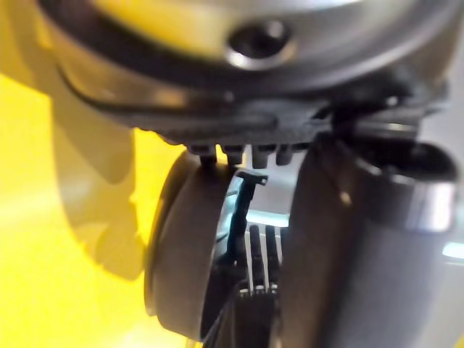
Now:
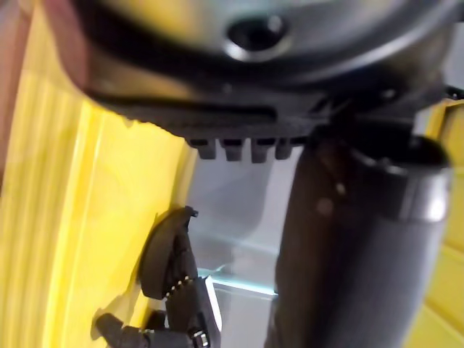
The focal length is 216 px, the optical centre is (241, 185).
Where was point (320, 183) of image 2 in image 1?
on the gripper
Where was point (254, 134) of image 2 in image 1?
on the gripper
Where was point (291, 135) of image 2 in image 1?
on the gripper
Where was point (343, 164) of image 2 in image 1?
on the gripper
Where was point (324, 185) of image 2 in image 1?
on the gripper
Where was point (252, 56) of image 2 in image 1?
moved
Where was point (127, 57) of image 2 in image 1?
on the gripper
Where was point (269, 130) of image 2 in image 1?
on the gripper
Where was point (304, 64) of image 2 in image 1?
on the gripper
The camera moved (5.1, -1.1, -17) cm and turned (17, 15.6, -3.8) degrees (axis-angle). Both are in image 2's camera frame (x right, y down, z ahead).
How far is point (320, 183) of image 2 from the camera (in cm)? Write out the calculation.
Match in image 1: it moves with the camera, so can't triangulate
Depth by eye ~ 5.3 cm
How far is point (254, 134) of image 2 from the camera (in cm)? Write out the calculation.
Match in image 1: it moves with the camera, so can't triangulate
Depth by eye ~ 7.3 cm
